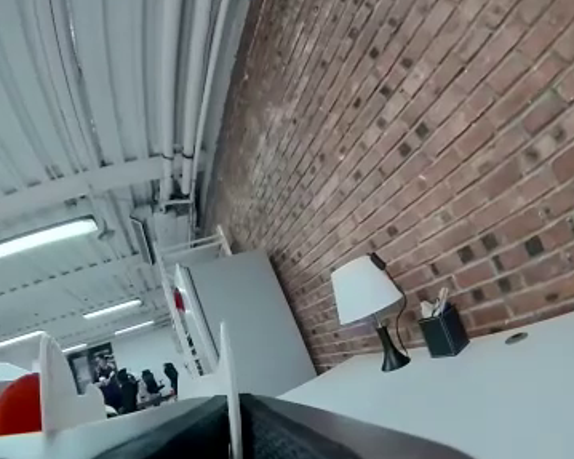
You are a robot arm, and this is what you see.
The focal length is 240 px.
(1) Between pixel x=326, y=296 and pixel x=184, y=187, how far is it? (Unit: feet) No need to be exact. Just the number.
Solution: 6
(2) quick q: pixel x=184, y=187 farther from cam than pixel x=326, y=296? Return a boolean.
Solution: true
(3) Which is closer to where the photo was taken from, pixel x=216, y=207 or pixel x=127, y=338?
Solution: pixel x=216, y=207
(4) Give the depth of pixel x=326, y=287 relative to the camera. (Unit: feet) No need to be exact. Just the number.
Solution: 4
(5) In the actual world, pixel x=291, y=376 is how far from pixel x=127, y=338? (Unit: feet) No need to be exact. Just the number.
Solution: 13
(6) Depth estimate for pixel x=191, y=79, please. (Unit: feet) No need to be exact. Just the number.
Solution: 5
(7) Distance of pixel x=291, y=376 from the lens? (Unit: feet) No need to be exact. Just the number.
Solution: 4
